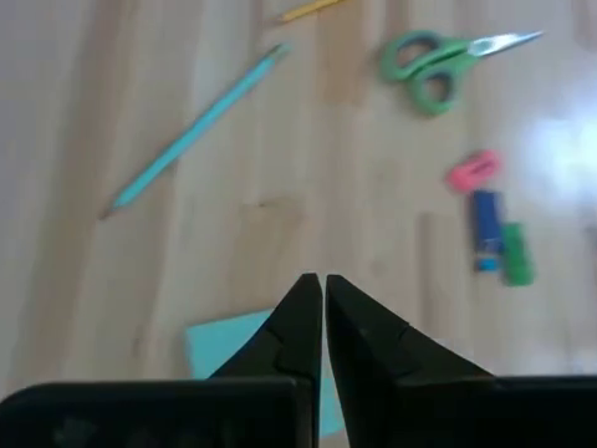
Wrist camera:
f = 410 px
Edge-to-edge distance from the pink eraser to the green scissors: 43 mm
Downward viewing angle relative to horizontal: 68 deg
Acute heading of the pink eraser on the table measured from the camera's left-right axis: 33 deg
